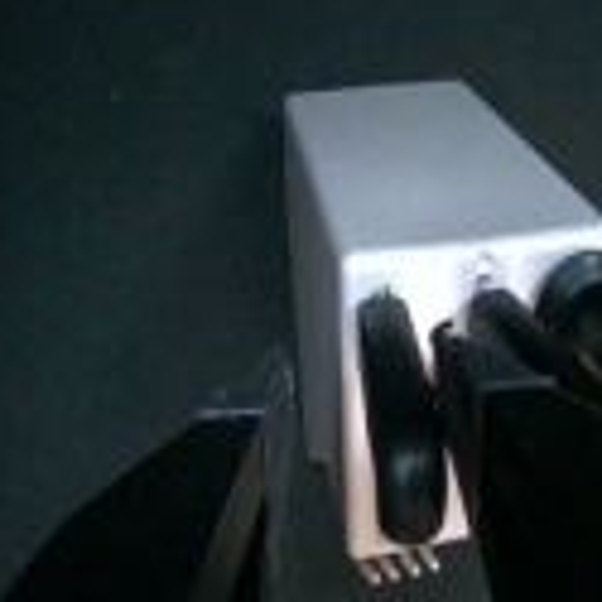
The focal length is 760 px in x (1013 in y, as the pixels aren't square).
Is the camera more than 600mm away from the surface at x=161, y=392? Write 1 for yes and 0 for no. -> 0
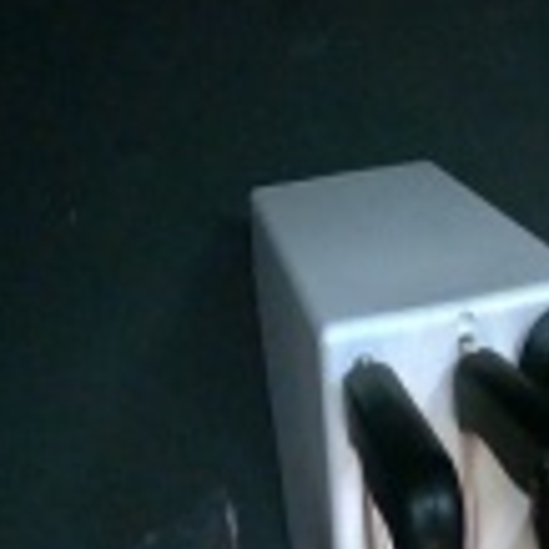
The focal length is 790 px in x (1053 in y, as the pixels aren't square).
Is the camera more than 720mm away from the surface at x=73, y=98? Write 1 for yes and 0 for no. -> 0
